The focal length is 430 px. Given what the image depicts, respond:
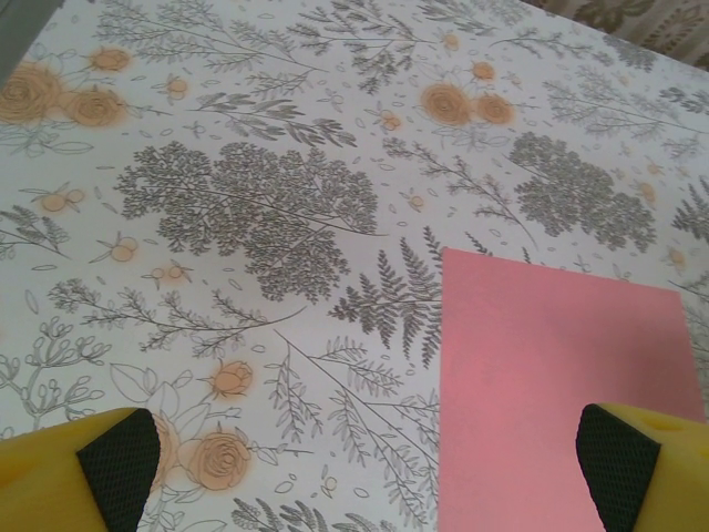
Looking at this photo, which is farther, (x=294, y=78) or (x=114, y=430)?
(x=294, y=78)

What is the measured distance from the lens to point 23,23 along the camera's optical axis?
275 mm

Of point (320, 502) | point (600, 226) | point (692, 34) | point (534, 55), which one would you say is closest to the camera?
point (320, 502)

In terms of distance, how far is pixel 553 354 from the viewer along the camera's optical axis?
27.6 cm

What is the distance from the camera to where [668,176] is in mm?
362

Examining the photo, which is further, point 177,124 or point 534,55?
point 534,55

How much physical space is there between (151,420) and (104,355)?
5.95 inches

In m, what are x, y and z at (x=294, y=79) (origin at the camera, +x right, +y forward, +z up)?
(-0.046, 0.307, 0.134)

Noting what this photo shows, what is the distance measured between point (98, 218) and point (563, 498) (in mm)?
308

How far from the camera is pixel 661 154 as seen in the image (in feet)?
1.213

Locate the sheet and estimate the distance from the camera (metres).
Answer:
[554,388], 0.267 metres

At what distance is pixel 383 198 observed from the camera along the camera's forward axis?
289mm

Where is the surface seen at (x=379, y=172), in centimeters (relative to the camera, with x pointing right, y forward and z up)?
(1.4, 29.5, 6.4)

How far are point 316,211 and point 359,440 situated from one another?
0.138 metres

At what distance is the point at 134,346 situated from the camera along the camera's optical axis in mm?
222

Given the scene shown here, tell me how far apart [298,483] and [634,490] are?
0.177m

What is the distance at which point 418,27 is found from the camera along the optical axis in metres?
0.356

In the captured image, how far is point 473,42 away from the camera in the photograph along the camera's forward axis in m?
0.365
